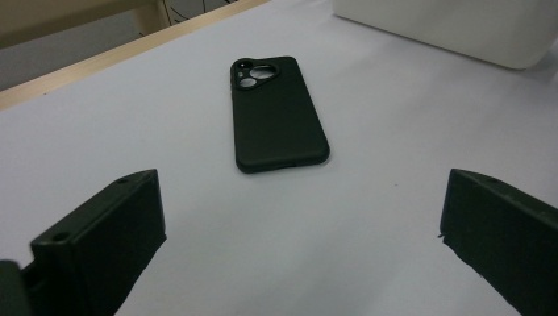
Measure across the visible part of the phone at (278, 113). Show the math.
Physical size ~ 7.6 cm
Endpoints: (233, 116), (315, 111)
Size in pixels = sqrt((315 - 233)**2 + (116 - 111)**2) = 82 px
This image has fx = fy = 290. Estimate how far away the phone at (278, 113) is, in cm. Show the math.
Depth = focal length * physical size / size in pixels = 290 * 7.6 / 82 = 26.9 cm
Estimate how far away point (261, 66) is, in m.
0.325
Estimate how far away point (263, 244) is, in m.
0.191
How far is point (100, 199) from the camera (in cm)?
7.3
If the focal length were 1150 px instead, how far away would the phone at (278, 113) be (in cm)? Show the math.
Depth = focal length * physical size / size in pixels = 1150 * 7.6 / 82 = 106.6 cm
